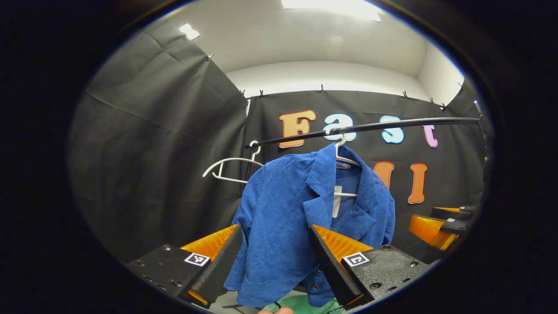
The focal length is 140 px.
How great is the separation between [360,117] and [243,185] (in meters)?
1.029

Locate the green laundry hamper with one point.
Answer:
(305, 304)

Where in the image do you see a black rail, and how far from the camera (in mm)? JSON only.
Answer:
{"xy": [393, 125], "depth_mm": 232}

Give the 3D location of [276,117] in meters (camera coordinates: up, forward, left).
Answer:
(0.361, 1.081, 0.022)

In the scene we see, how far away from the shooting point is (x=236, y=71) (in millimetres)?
2263

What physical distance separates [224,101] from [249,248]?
1.038 m

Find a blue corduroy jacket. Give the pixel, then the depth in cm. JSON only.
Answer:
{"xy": [287, 218], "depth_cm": 27.0}

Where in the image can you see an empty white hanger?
(230,167)

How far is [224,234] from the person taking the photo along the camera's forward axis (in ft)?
0.371

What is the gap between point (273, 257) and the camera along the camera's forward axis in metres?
0.226

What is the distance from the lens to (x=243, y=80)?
2.093m

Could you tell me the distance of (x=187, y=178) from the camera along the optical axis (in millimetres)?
616

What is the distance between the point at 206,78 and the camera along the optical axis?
69.8cm

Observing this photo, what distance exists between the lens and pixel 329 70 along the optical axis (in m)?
1.682

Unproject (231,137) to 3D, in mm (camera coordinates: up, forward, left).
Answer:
(171, 1024, 365)

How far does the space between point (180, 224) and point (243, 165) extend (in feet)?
2.244

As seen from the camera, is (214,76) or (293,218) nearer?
(293,218)

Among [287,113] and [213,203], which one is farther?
[287,113]

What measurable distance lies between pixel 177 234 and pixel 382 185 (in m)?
0.869

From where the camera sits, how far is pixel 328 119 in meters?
0.924

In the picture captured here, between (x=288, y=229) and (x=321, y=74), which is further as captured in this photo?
(x=321, y=74)
